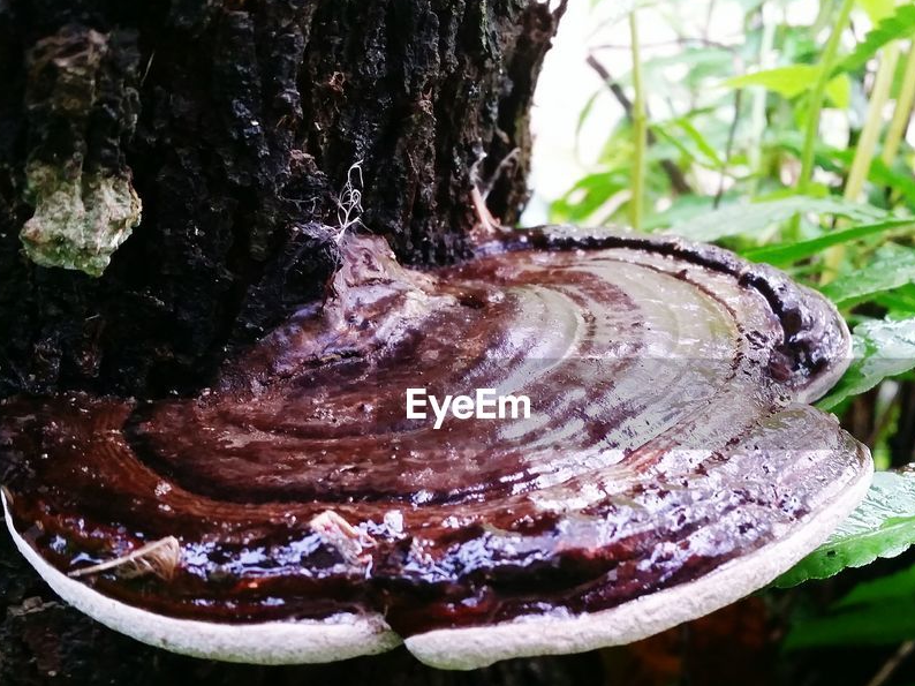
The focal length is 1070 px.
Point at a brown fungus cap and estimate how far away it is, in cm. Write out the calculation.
Pixel: (454, 499)
Opposite edges: (12, 529), (838, 376)
Size in pixels = √((838 − 12)² + (529 − 376)²) = 840 px
True size ≈ 14.8 cm
Depth = focal length × true size ÷ size in pixels = 1070 × 14.8 ÷ 840 = 18.9 cm
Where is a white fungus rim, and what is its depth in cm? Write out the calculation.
Pixel: (471, 638)
Opposite edges: (53, 590), (867, 489)
Size in pixels = √((867 − 53)² + (590 − 489)²) = 820 px
True size ≈ 12.8 cm
Depth = focal length × true size ÷ size in pixels = 1070 × 12.8 ÷ 820 = 16.7 cm
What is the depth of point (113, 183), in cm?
19.3
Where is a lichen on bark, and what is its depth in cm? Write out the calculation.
Pixel: (80, 147)
Opposite edges: (73, 268), (85, 29)
Size in pixels = √((85 − 73)² + (268 − 29)²) = 239 px
True size ≈ 4.2 cm
Depth = focal length × true size ÷ size in pixels = 1070 × 4.2 ÷ 239 = 18.8 cm
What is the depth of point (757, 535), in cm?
17.6
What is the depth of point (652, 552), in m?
0.170
